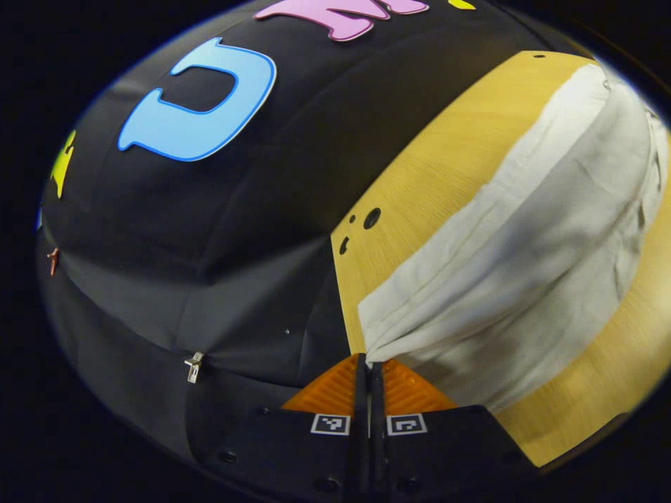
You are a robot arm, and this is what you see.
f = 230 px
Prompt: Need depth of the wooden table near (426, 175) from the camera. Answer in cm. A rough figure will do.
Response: about 38 cm

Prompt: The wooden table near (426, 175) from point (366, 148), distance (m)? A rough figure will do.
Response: about 0.19 m

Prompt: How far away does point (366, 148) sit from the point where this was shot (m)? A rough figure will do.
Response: about 0.49 m

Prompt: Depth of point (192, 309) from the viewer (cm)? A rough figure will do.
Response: about 57 cm

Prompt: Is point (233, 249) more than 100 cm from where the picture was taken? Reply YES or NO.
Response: NO

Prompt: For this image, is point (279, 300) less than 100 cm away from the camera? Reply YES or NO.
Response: YES

